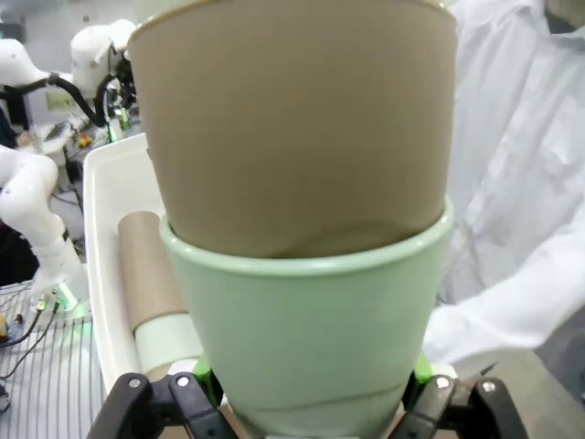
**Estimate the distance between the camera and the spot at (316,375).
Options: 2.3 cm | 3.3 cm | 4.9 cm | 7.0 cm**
7.0 cm

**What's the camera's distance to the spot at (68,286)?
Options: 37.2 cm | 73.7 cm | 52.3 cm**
73.7 cm

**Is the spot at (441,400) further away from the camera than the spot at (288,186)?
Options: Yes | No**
Yes

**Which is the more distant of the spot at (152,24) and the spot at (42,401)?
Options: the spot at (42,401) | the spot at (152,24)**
the spot at (42,401)

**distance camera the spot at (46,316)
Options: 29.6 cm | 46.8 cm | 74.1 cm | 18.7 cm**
74.1 cm

